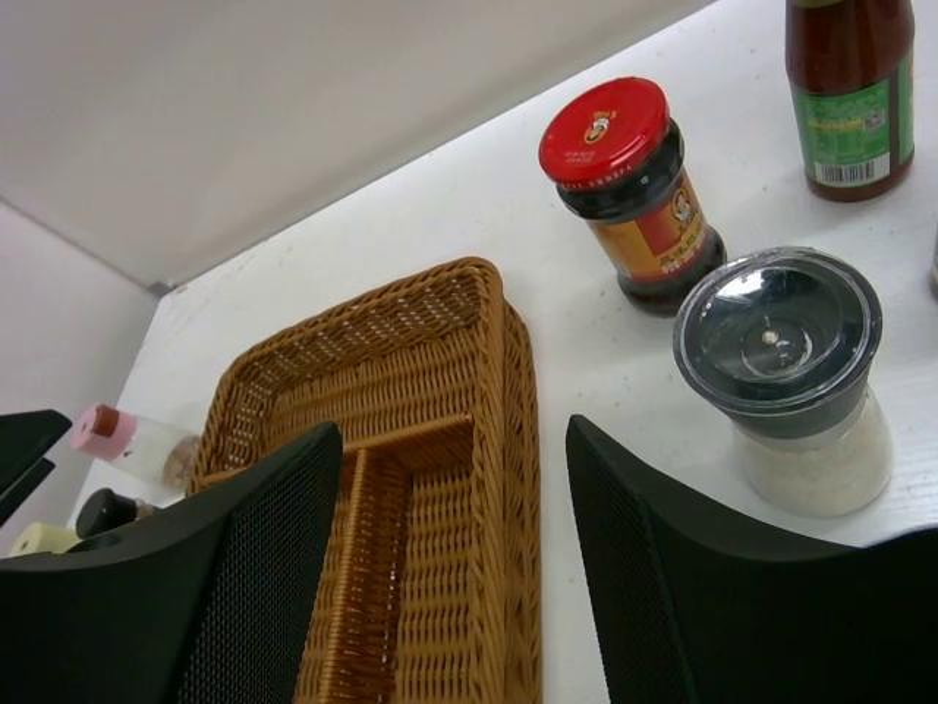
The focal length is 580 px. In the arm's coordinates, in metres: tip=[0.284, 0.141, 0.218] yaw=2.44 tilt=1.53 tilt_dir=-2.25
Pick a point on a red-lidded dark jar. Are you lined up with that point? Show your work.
Red-lidded dark jar: pixel (613, 145)
Spot straight below the gripper: (689, 598)
Error right in the picture ≈ 0.047 m, ignoring height (the point only appears left of the landing spot because of the viewpoint)
Error up in the picture ≈ 0.164 m
Picture right, in the arm's axes = (cos(yaw), sin(yaw)) = (cos(2.44), sin(2.44)) = (-0.764, 0.645)
Picture up, in the arm's axes = (-sin(yaw), cos(yaw)) = (-0.645, -0.764)
Move = error right × picture right + error up × picture up = 0.047 × (-0.764, 0.645) + 0.164 × (-0.645, -0.764) = (-0.142, -0.095) m
Goal = tip + move = (0.284, 0.141) + (-0.142, -0.095) = (0.142, 0.046) m
Length of the move = √((-0.142)² + (-0.095)²) = 0.171 m
Lined up (within 0.02 m)? 0.171 ≥ 0.02, so no
